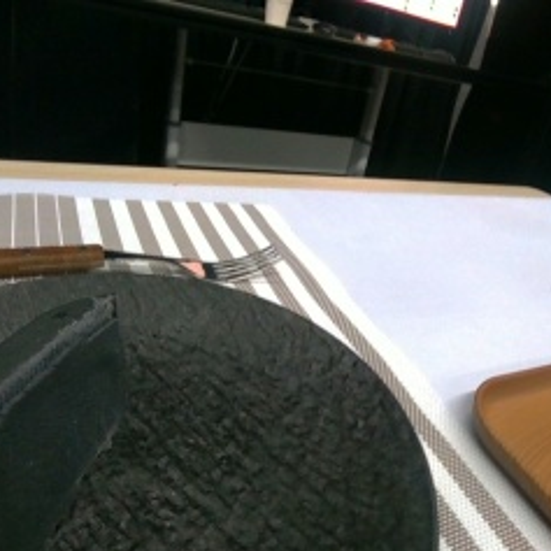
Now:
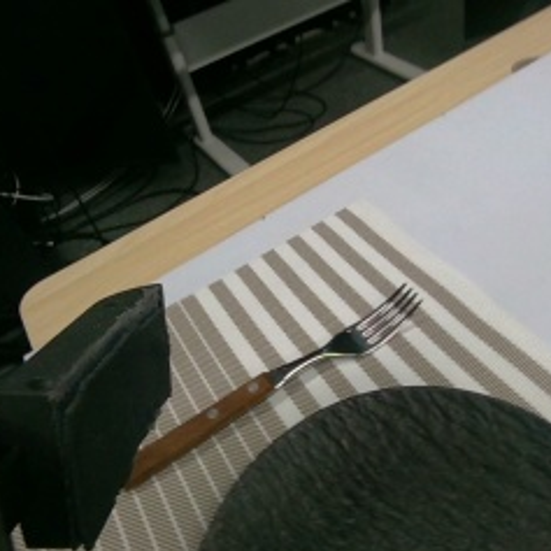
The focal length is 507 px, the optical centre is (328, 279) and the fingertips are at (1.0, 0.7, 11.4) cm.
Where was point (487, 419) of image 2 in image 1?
[277, 321]
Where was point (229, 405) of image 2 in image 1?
[46, 253]
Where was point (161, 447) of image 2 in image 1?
out of view
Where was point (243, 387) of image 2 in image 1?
[70, 248]
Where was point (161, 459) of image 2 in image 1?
out of view
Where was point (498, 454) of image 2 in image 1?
[277, 343]
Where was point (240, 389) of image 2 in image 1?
[66, 248]
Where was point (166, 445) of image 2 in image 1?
out of view
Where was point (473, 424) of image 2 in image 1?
[262, 318]
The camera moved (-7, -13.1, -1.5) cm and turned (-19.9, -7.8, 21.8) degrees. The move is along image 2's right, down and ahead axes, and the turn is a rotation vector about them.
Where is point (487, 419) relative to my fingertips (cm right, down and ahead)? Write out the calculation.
In image 1: (277, 321)
Lens distortion: small
With the camera's turn undone = (277, 321) rotated by (19.9, 7.8, -21.8) degrees = (330, 149)
Shift in y = 149 - 419 = -270 px
Pixels from centre = 149 - 279 = -130 px
Depth = (focal length · move down - pixels from centre · move ahead) / shift = (507 · (-13.1) - (-130) · (-1.5)) / (-270) = (-6641.7 - 195) / (-270) = -6836.7 / (-270) = 25.3 cm
Right of the camera = (x - centre x) · depth / focal length = (487 - 328) · 25.3 / 507 = 7.9 cm
Down from the camera = (y - centre y) · depth / focal length = (419 - 279) · 25.3 / 507 = 7.0 cm
From the fingertips = (right, down, depth) - fingertips = (7.9, 7.0, 25.3) - (1.0, 0.7, 11.4) = (6.9, 6.3, 13.9) cm
Between the fingers? no
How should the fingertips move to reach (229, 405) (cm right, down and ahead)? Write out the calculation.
In image 1: (46, 253)
Lens distortion: small
With the camera's turn undone = (46, 253) rotated by (19.9, 7.8, -21.8) degrees = (97, 174)
Shift in y = 174 - 405 = -231 px
Pixels from centre = 174 - 279 = -105 px
Depth = (focal length · move down - pixels from centre · move ahead) / shift = (507 · (-13.1) - (-105) · (-1.5)) / (-231) = (-6641.7 - 157.5) / (-231) = -6799.2 / (-231) = 29.4 cm
Right of the camera = (x - centre x) · depth / focal length = (229 - 328) · 29.4 / 507 = -5.7 cm
Down from the camera = (y - centre y) · depth / focal length = (405 - 279) · 29.4 / 507 = 7.3 cm
From the fingertips = (right, down, depth) - fingertips = (-5.7, 7.3, 29.4) - (1.0, 0.7, 11.4) = (-6.7, 6.6, 18.0) cm
Between the fingers? no
